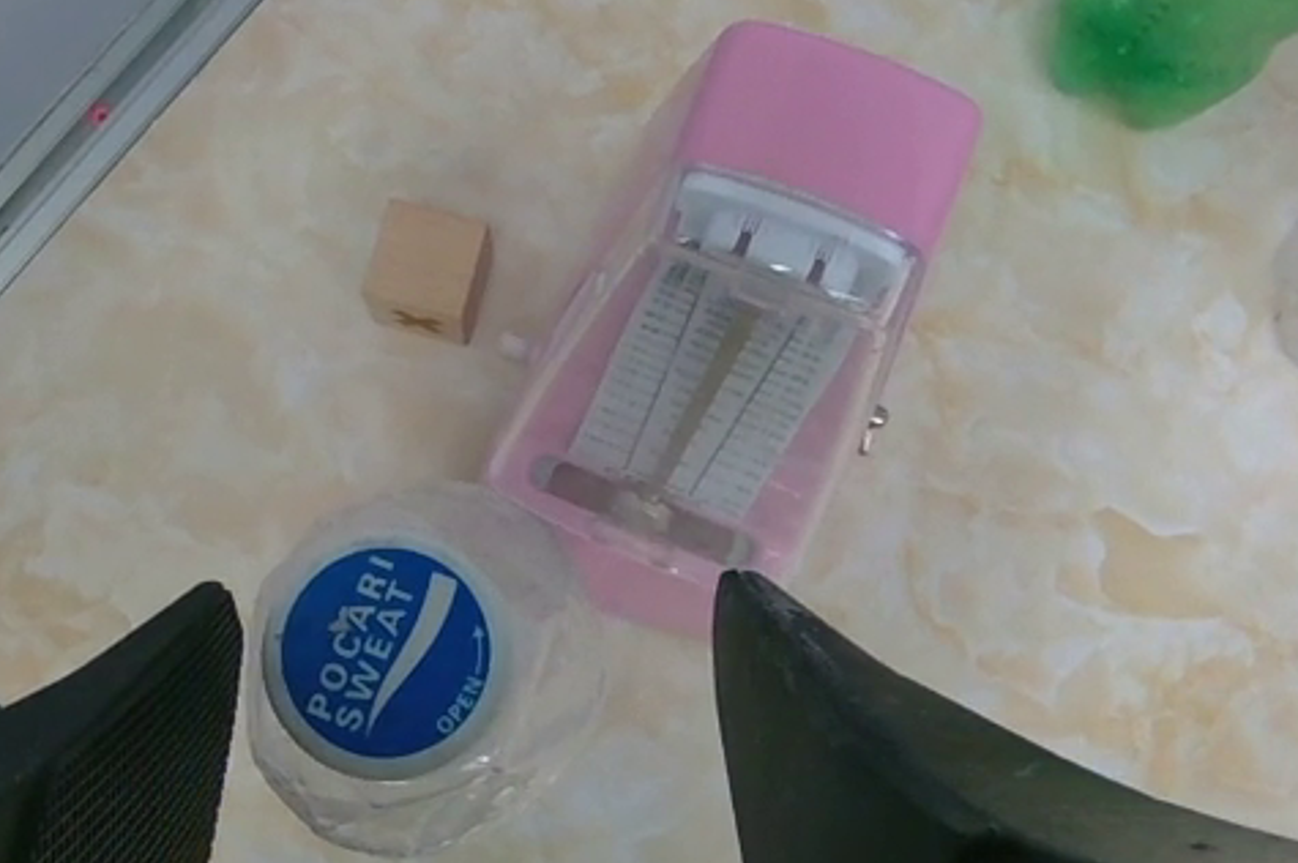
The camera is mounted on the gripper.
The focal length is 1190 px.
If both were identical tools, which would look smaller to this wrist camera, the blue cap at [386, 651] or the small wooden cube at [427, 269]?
The small wooden cube.
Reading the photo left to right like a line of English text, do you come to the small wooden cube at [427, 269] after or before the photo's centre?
Before.
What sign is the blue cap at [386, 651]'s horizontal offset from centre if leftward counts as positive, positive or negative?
Positive.
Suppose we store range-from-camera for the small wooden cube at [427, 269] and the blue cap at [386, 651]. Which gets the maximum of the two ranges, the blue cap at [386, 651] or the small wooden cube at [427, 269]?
The small wooden cube.
